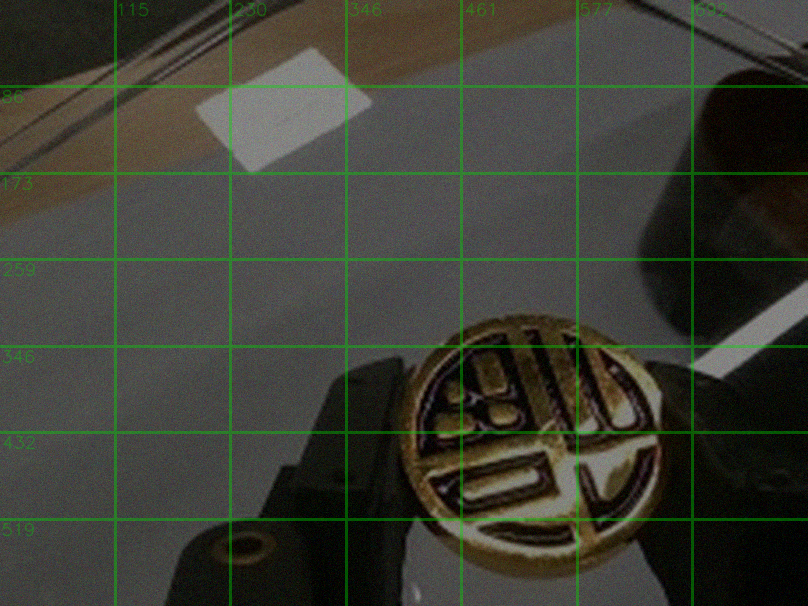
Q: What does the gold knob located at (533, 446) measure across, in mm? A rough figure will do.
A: In reality, the gold knob located at (533, 446) is 30 millimeters wide.
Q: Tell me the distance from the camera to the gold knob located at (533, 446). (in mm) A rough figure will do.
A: From where the picture was taken, the gold knob located at (533, 446) is about 87 millimeters away.
